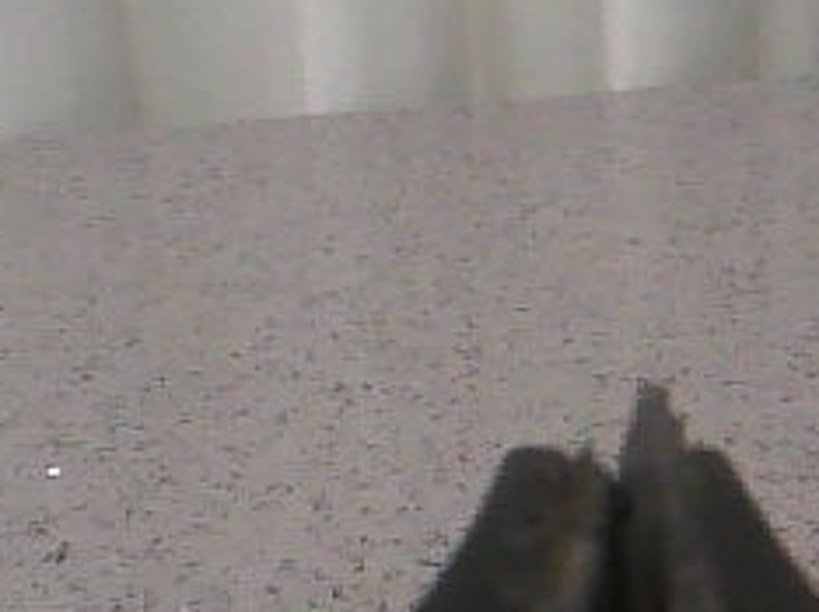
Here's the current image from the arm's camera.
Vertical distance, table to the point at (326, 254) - 0.0 centimetres.
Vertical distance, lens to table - 24.3 centimetres.
